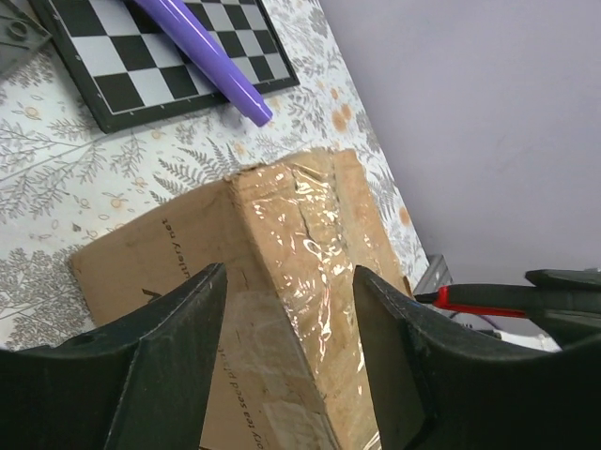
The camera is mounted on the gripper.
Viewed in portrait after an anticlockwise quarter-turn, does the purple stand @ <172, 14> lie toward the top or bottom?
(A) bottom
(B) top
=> (A)
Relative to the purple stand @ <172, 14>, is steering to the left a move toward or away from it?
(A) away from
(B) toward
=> (B)
